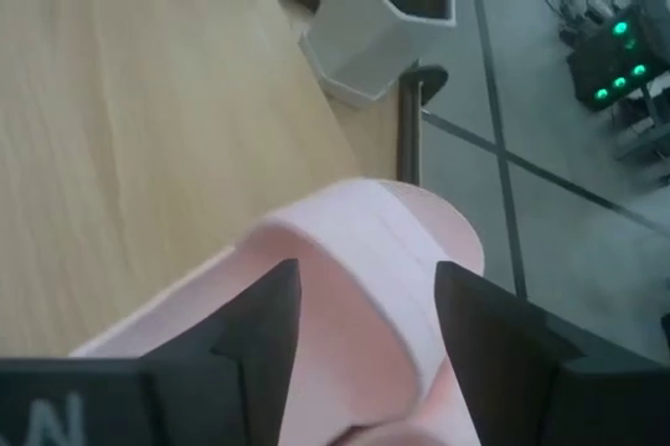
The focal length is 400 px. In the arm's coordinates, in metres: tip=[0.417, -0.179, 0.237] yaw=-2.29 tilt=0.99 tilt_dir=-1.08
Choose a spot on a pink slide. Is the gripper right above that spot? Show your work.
Pink slide: pixel (369, 233)
Going straight down, the gripper lands at: (249, 358)
Gap right in the picture ~ 0.028 m
Gap up in the picture ~ 0.043 m
Picture right, in the arm's axes = (cos(yaw), sin(yaw)) = (cos(-2.29), sin(-2.29)) = (-0.659, -0.752)
Picture up, in the arm's axes = (-sin(yaw), cos(yaw)) = (0.752, -0.659)
Move = gap right * picture right + gap up * picture up = 0.028 * (-0.659, -0.752) + 0.043 * (0.752, -0.659) = (0.014, -0.049) m
Goal = tip + move = (0.417, -0.179) + (0.014, -0.049) = (0.431, -0.228) m
Distance to move = sqrt(0.014**2 + (-0.049)**2) = 0.051 m
Lined up (within 0.02 m)? 0.051 >= 0.02, so no
